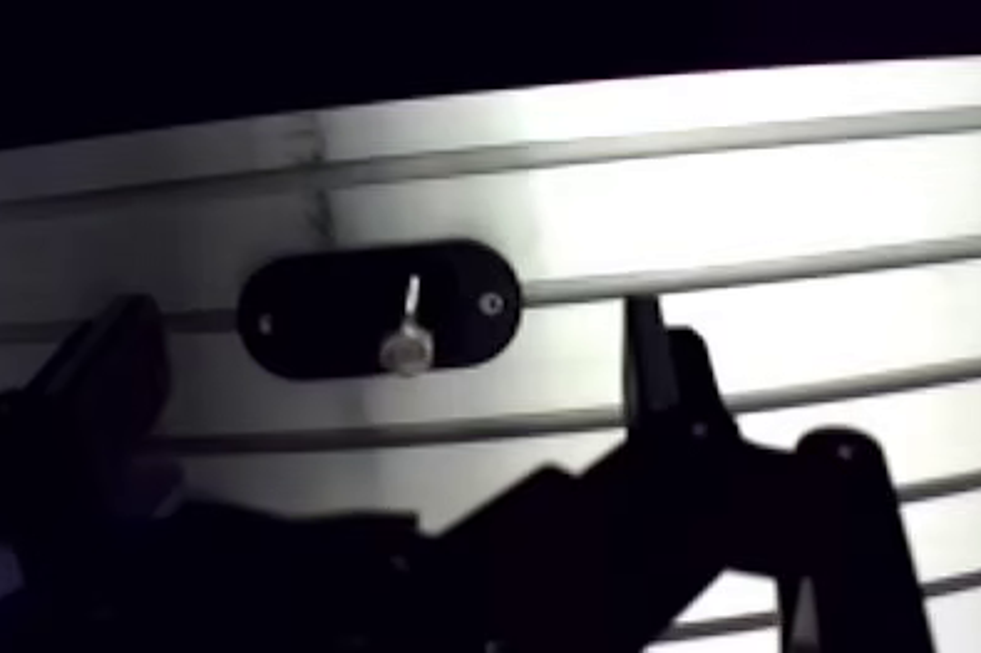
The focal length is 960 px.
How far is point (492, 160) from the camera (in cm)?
34.2
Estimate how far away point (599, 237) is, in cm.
34.1
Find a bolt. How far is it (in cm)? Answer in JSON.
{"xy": [408, 333], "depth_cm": 29.3}
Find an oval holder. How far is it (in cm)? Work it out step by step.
Position in the image: (321, 316)
Opposite edges: (236, 324), (523, 297)
Apparent span = √((523 − 236)² + (324 − 297)²) = 288 px
Physical span ≈ 10.6 cm
Depth = focal length × physical span ÷ apparent span = 960 × 10.6 ÷ 288 = 35.3 cm
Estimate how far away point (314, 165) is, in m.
0.339
